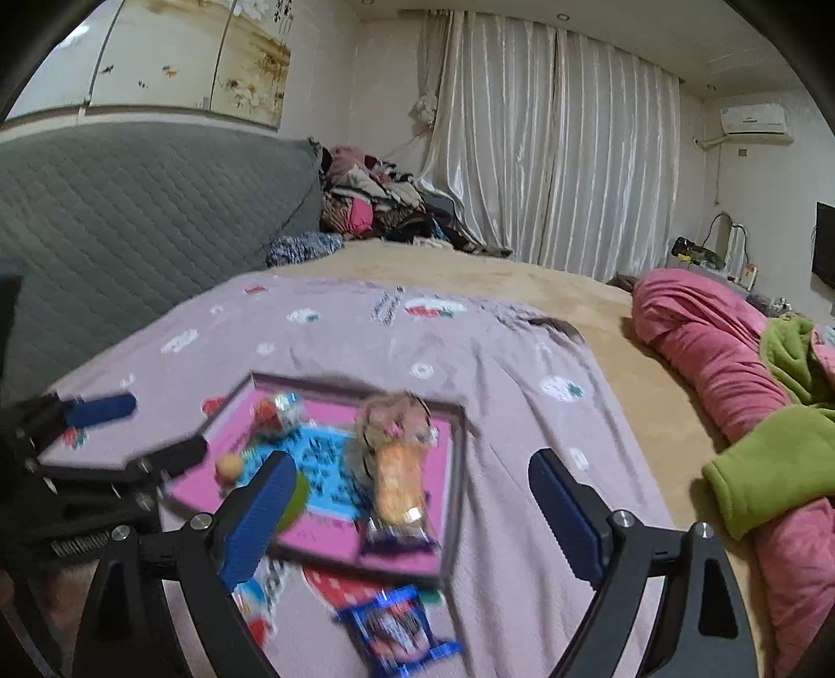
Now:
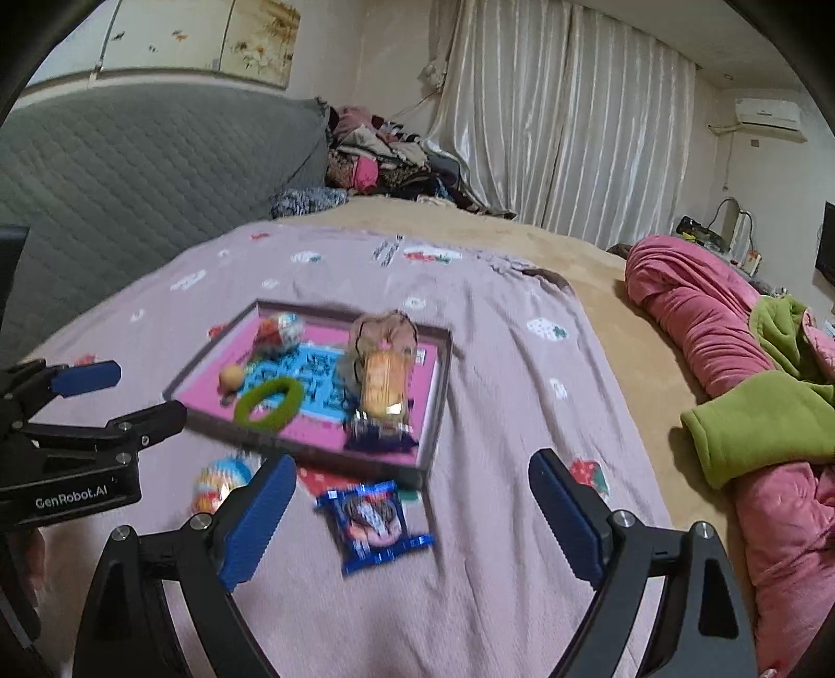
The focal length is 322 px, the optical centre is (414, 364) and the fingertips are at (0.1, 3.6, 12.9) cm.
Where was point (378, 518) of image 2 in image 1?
[402, 632]
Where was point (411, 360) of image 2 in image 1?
[425, 447]
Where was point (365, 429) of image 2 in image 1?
[382, 536]
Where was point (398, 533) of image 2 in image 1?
[426, 647]
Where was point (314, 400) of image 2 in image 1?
[321, 494]
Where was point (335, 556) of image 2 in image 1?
[360, 667]
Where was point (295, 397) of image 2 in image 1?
[300, 491]
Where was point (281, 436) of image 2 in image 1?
[288, 539]
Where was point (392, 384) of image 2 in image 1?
[408, 484]
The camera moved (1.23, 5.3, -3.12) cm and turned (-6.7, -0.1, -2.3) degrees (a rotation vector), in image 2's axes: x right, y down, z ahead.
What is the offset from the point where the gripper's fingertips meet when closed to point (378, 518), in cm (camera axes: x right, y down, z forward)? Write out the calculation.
In image 1: (402, 632)
Lens distortion: too large to triangulate
Depth ≈ 22.2 cm
Right of the camera ≈ -2.8 cm
Down from the camera ≈ 11.7 cm
Offset = (right, down, depth) − fingertips = (-2.8, 11.7, 22.2) − (0.1, 3.6, 12.9) = (-2.9, 8.1, 9.3) cm
Between the fingers? no
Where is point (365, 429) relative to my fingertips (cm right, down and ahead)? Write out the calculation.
In image 1: (382, 536)
Lens distortion: too large to triangulate
Depth ≈ 28.8 cm
Right of the camera ≈ -4.5 cm
Down from the camera ≈ 6.0 cm
Offset = (right, down, depth) − fingertips = (-4.5, 6.0, 28.8) − (0.1, 3.6, 12.9) = (-4.6, 2.4, 15.9) cm
Between the fingers? no
